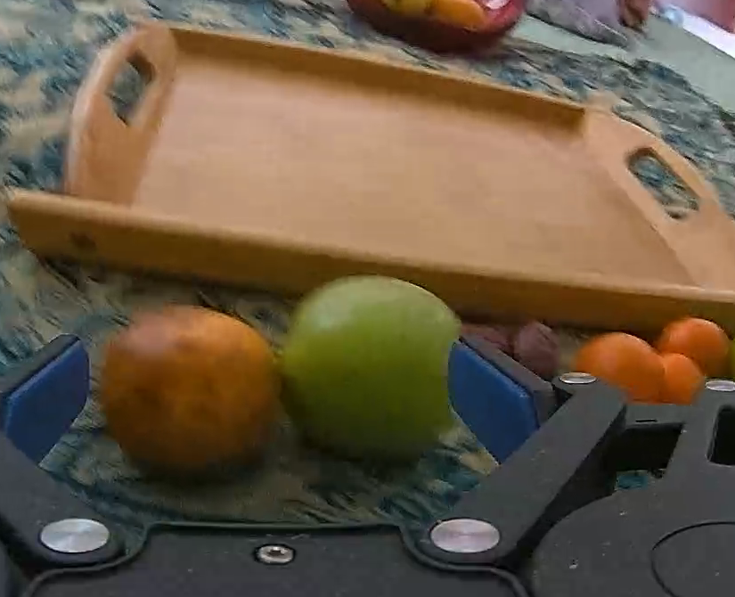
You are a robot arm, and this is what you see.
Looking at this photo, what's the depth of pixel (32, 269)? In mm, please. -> Approximately 230 millimeters.
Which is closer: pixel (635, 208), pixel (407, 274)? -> Going with pixel (407, 274).
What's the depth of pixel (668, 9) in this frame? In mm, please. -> The camera is 1387 millimeters from pixel (668, 9).
